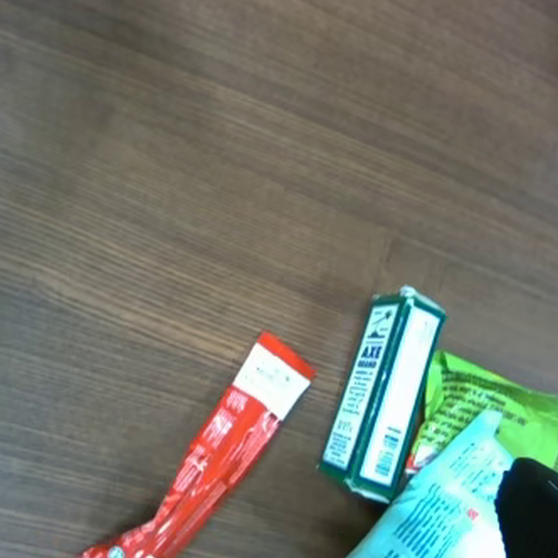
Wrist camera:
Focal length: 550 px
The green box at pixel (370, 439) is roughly 36 mm across.
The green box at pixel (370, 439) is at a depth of 249 mm.
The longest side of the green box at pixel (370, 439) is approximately 97 mm.
